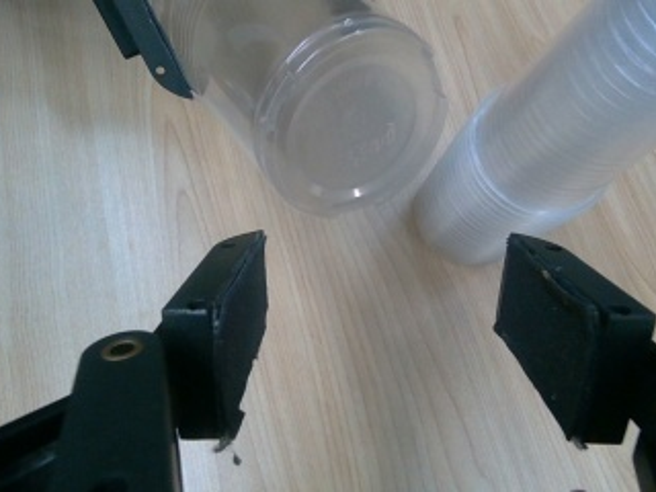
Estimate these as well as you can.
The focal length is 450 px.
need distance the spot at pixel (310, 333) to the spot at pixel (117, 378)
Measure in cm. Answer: 20.2 centimeters
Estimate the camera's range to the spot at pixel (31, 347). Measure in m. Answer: 0.247 meters
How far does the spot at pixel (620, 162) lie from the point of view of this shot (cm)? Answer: 16.2 centimeters
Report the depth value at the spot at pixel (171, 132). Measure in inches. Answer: 11.4 inches
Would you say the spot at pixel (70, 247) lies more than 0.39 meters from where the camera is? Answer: Nope
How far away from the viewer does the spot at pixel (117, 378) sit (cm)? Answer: 6.2 centimeters
